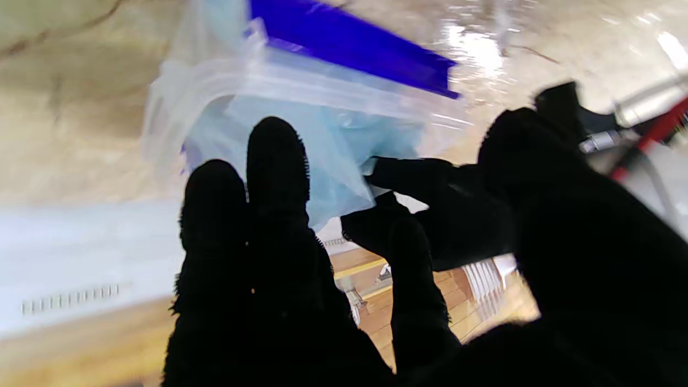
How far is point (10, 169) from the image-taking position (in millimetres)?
238

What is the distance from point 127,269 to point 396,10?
39.4 centimetres

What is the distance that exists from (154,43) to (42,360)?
0.339 meters

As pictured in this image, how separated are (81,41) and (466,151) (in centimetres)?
50.3

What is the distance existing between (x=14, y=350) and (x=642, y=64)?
0.754 meters

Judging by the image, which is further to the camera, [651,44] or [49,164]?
[651,44]

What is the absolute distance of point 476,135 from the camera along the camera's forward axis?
459mm

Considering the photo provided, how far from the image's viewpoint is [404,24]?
199mm

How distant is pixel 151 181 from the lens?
326 millimetres

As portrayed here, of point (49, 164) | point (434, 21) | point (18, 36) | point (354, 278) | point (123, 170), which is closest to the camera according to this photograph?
point (18, 36)

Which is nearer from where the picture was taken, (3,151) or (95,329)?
(3,151)

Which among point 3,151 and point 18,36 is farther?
point 3,151

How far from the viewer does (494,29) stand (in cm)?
22.9

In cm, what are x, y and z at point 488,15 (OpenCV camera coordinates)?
(10.2, -12.6, 21.1)

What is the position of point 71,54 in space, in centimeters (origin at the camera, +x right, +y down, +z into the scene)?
(-14.6, -7.4, 15.8)

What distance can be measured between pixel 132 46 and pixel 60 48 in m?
0.033

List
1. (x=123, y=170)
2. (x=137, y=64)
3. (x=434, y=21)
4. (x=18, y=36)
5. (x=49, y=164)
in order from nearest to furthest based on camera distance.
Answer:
(x=18, y=36) → (x=137, y=64) → (x=434, y=21) → (x=49, y=164) → (x=123, y=170)

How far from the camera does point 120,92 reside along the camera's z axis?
19.2cm

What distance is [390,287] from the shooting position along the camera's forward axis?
59.4cm

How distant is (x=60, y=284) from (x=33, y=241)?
53 millimetres

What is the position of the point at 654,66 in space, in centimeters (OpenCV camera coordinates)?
(39.7, -16.2, 37.7)

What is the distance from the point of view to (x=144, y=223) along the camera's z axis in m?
0.380

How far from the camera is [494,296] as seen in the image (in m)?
0.767
